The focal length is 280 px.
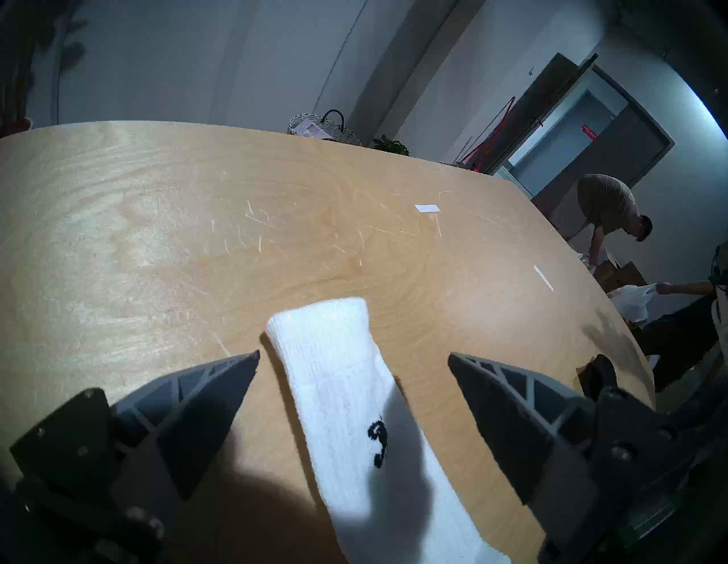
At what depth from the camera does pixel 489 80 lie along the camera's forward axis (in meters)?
2.061

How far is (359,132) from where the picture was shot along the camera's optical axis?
2.059 meters

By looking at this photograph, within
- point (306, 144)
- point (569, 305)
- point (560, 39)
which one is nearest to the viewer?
point (306, 144)

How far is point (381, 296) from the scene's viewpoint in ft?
0.616

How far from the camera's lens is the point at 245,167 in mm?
196

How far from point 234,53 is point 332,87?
69.5 cm

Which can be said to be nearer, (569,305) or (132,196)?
(132,196)

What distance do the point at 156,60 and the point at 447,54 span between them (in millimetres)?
1726

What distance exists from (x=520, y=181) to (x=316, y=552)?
6362 millimetres

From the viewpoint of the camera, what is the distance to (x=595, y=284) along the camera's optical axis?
0.564 metres

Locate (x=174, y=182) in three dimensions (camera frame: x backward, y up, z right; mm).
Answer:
(-156, 60, -112)

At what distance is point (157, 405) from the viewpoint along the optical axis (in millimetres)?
63

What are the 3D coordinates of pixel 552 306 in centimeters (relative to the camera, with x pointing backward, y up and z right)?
(-33.6, -3.4, 25.2)

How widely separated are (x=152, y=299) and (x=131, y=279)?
15 millimetres

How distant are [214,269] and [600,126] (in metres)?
6.447

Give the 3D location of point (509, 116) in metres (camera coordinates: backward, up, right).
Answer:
(-3.111, 2.030, 1.873)

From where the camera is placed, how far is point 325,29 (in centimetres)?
116.2

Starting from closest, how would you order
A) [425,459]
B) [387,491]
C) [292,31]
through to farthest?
[387,491]
[425,459]
[292,31]

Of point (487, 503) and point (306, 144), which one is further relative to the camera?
point (306, 144)

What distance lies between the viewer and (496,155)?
359.7 cm

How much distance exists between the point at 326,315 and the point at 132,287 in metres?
0.088

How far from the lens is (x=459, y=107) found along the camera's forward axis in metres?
2.195

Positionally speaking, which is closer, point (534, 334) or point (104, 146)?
point (104, 146)
